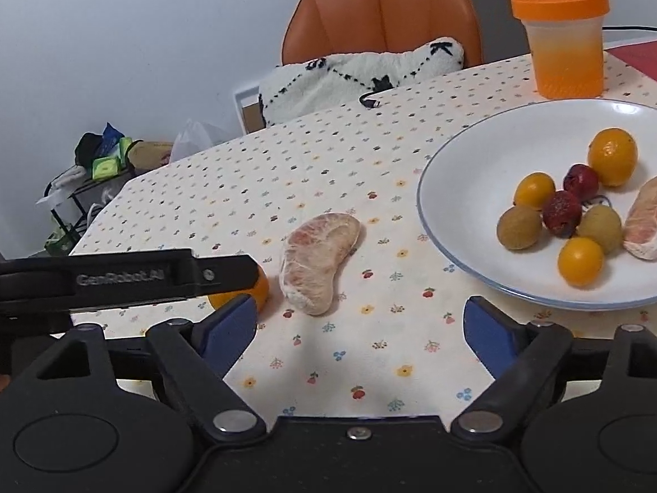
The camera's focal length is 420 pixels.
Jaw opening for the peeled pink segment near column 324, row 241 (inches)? Something like 1.5 in.
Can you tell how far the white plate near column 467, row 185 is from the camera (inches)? It's about 11.2 in away.
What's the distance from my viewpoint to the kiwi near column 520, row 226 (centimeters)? About 22.4 cm.
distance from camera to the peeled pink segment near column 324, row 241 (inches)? Around 11.3 in.
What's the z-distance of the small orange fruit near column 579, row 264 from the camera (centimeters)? It's roughly 19.0 cm from the lens.
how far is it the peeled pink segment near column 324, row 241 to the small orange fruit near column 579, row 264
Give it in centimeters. The distance is about 16.8 cm.
